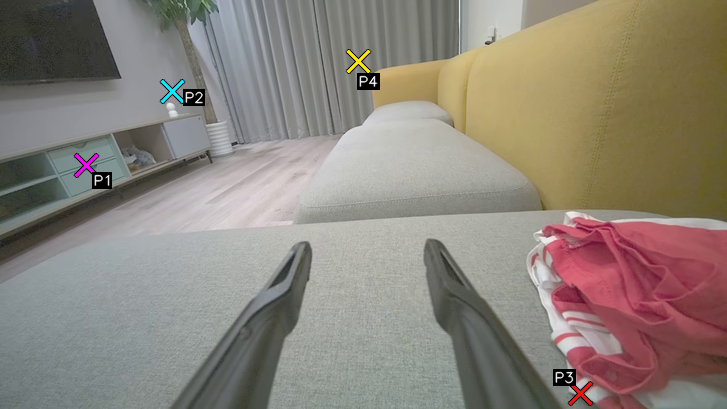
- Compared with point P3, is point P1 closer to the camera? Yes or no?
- No.
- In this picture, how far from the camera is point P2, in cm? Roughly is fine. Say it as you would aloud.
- Two hundred eighty-one centimetres.
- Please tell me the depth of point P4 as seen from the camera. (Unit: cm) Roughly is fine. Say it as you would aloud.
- Three hundred thirty-one centimetres.
